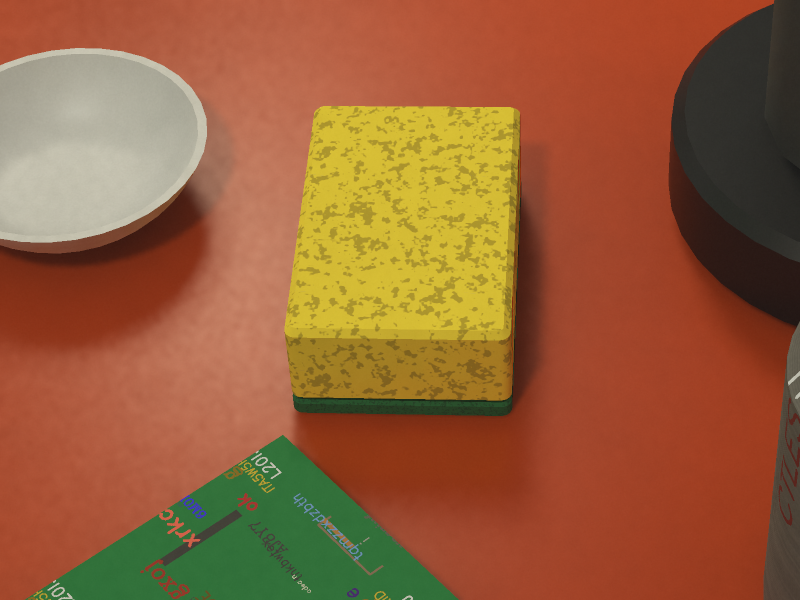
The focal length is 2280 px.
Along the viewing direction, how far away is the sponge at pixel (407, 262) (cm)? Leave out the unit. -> 67.7
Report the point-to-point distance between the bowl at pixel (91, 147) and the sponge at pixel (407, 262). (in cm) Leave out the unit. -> 14.5
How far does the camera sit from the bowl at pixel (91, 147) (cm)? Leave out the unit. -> 76.8
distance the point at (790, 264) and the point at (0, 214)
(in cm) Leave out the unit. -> 25.7
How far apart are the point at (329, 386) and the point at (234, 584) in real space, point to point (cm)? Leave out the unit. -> 7.5
